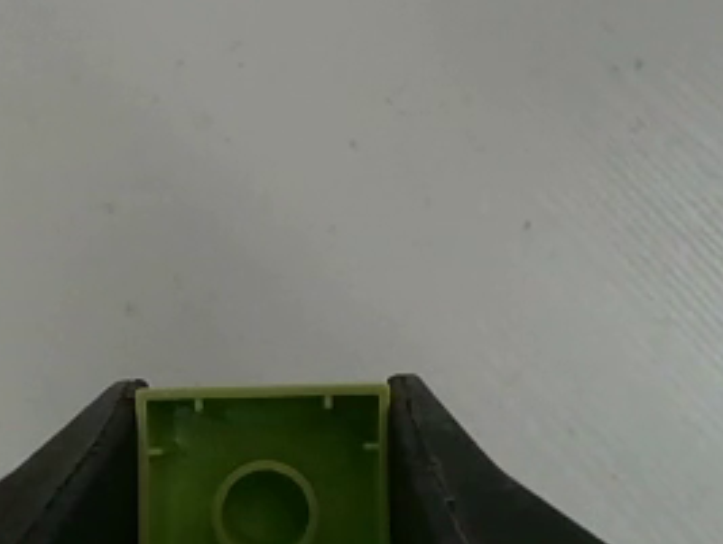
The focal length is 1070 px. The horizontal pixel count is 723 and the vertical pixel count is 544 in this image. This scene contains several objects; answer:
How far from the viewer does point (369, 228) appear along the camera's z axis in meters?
0.338

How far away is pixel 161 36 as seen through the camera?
0.351 meters

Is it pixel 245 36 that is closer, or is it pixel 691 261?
pixel 691 261

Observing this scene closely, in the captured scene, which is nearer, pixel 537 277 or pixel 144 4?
pixel 537 277

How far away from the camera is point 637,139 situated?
0.326 m

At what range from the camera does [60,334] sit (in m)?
0.354

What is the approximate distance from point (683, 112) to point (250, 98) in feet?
0.440

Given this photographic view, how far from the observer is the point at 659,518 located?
32.3 centimetres

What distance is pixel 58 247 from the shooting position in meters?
0.355

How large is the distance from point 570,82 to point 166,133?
0.426 feet

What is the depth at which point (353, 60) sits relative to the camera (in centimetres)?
34.0

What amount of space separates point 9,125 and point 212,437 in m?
0.260

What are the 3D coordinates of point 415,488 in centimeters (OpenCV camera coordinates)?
(0.5, 2.1, 10.6)

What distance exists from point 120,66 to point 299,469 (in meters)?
0.253

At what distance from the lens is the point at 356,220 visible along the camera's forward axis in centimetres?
33.9

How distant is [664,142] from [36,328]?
210mm

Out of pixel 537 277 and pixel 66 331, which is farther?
pixel 66 331

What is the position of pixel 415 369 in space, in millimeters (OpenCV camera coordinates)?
(16, 30, 335)

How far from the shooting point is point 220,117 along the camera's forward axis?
0.347 m

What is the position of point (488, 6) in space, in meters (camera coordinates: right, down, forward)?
(0.039, -0.082, 0.334)
